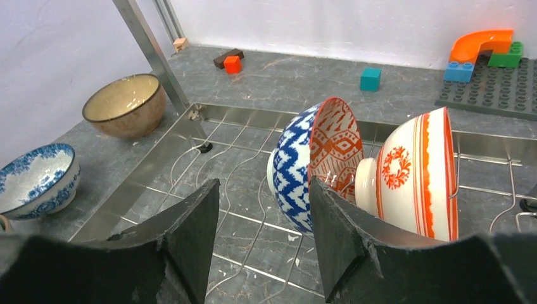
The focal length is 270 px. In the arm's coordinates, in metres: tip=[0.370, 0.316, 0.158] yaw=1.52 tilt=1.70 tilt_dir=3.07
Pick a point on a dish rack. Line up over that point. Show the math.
Dish rack: at (263, 266)
Going straight down, the gripper lands at: (295, 286)
Gap right in the picture ≈ -0.030 m
Gap up in the picture ≈ 0.020 m
Picture right, in the arm's axes = (cos(yaw), sin(yaw)) = (cos(1.52), sin(1.52)) = (0.051, 0.999)
Picture up, in the arm's axes = (-sin(yaw), cos(yaw)) = (-0.999, 0.051)
Move = gap right × picture right + gap up × picture up = -0.030 × (0.051, 0.999) + 0.020 × (-0.999, 0.051) = (-0.022, -0.029) m
New position = tip + move = (0.370, 0.316) + (-0.022, -0.029) = (0.348, 0.287) m
Distance to move = √((-0.022)² + (-0.029)²) = 0.036 m
Lined up already (within 0.02 m)? 0.036 ≥ 0.02, so no
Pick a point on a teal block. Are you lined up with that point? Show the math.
Teal block: at (370, 79)
Going straight down, the gripper lands at: (295, 286)
Gap right in the picture ≈ 0.137 m
Gap up in the picture ≈ 0.276 m
Picture right, in the arm's axes = (cos(yaw), sin(yaw)) = (cos(1.52), sin(1.52)) = (0.051, 0.999)
Picture up, in the arm's axes = (-sin(yaw), cos(yaw)) = (-0.999, 0.051)
Move = gap right × picture right + gap up × picture up = 0.137 × (0.051, 0.999) + 0.276 × (-0.999, 0.051) = (-0.269, 0.151) m
New position = tip + move = (0.370, 0.316) + (-0.269, 0.151) = (0.101, 0.467) m
Distance to move = √((-0.269)² + 0.151²) = 0.308 m
Lined up (within 0.02 m)? 0.308 ≥ 0.02, so no
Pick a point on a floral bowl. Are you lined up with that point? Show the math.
Floral bowl: at (40, 177)
Going straight down, the gripper lands at: (295, 286)
Gap right in the picture ≈ -0.362 m
Gap up in the picture ≈ 0.169 m
Picture right, in the arm's axes = (cos(yaw), sin(yaw)) = (cos(1.52), sin(1.52)) = (0.051, 0.999)
Picture up, in the arm's axes = (-sin(yaw), cos(yaw)) = (-0.999, 0.051)
Move = gap right × picture right + gap up × picture up = -0.362 × (0.051, 0.999) + 0.169 × (-0.999, 0.051) = (-0.187, -0.353) m
New position = tip + move = (0.370, 0.316) + (-0.187, -0.353) = (0.183, -0.037) m
Distance to move = √((-0.187)² + (-0.353)²) = 0.399 m
Lined up (within 0.02 m)? 0.399 ≥ 0.02, so no
